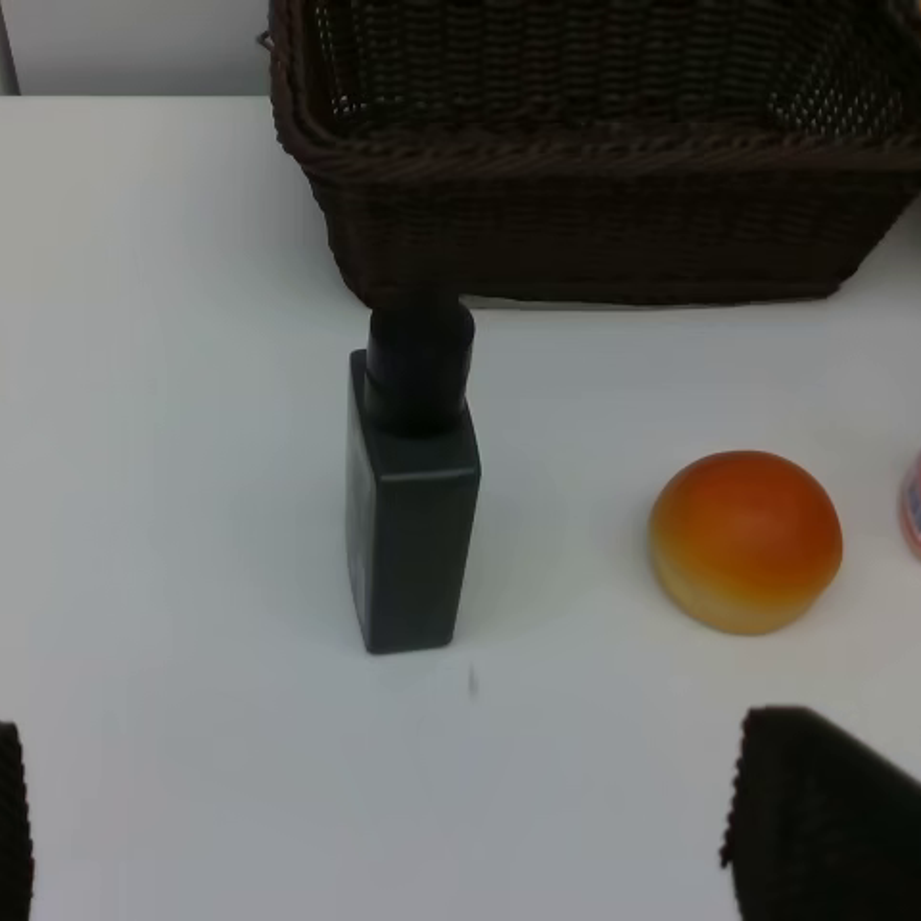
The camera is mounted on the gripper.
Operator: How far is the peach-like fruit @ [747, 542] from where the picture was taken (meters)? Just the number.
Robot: 0.412
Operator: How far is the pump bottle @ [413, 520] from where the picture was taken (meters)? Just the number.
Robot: 0.359
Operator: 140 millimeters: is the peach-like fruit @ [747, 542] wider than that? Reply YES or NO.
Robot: NO
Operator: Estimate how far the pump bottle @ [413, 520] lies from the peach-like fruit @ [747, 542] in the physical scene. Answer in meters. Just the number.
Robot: 0.132
